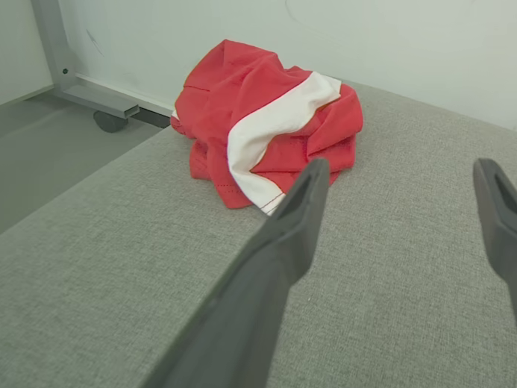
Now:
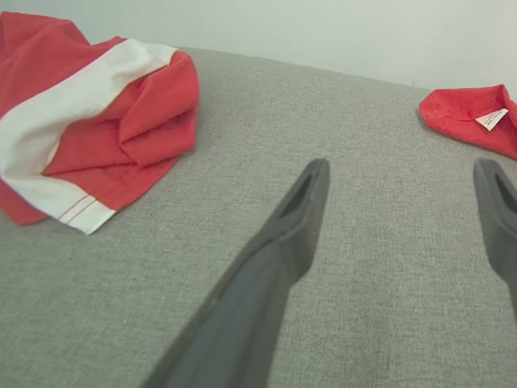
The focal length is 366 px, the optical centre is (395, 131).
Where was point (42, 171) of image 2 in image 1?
[251, 169]
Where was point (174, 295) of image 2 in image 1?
[345, 285]
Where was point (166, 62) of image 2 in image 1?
[339, 93]
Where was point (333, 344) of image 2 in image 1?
[468, 353]
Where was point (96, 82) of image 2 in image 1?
[297, 105]
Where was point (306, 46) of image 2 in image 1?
[420, 82]
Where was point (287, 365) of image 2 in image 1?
[432, 361]
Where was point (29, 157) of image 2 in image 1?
[248, 157]
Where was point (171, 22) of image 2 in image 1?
[310, 48]
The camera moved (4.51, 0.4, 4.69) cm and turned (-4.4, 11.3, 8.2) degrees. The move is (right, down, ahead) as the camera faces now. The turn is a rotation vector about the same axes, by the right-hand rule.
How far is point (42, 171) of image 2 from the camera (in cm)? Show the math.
In image 1: (251, 169)
Lens distortion: too large to triangulate
Depth ≈ 19.5 cm
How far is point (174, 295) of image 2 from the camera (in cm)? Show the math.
In image 1: (345, 285)
Lens distortion: small
Without the rotation = (345, 285) rotated by (4.4, -11.3, -8.2) degrees = (293, 269)
Shift in x = 293 - 174 = 119 px
Pixels from centre = 293 - 395 = -102 px
Depth = (focal length × move right - pixels from centre × move ahead) / shift = (366 × 4.51 - (-102) × 4.69) / 119 = (1650.66 - (-478.38)) / 119 = 2129.04 / 119 = 17.9 cm
